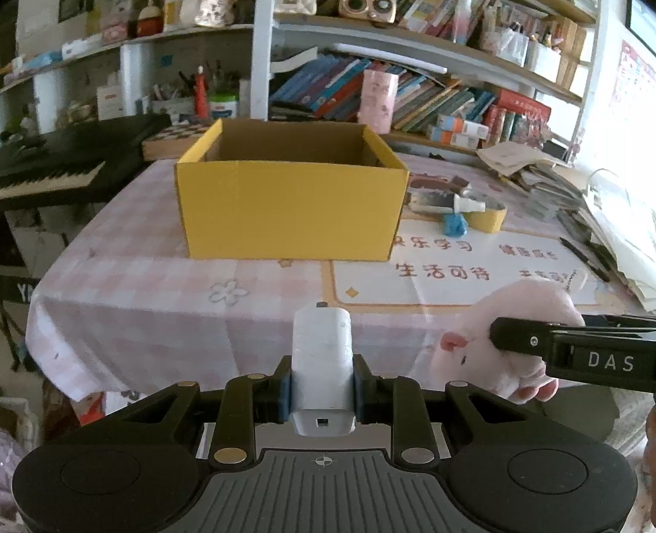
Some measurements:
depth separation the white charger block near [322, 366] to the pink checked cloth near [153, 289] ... 18.2 cm
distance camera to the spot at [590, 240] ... 50.3 cm
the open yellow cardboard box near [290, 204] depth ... 31.6 cm
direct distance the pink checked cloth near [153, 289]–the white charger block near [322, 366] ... 25.7 cm
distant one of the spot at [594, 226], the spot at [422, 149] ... the spot at [422, 149]
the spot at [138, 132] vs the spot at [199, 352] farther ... the spot at [138, 132]
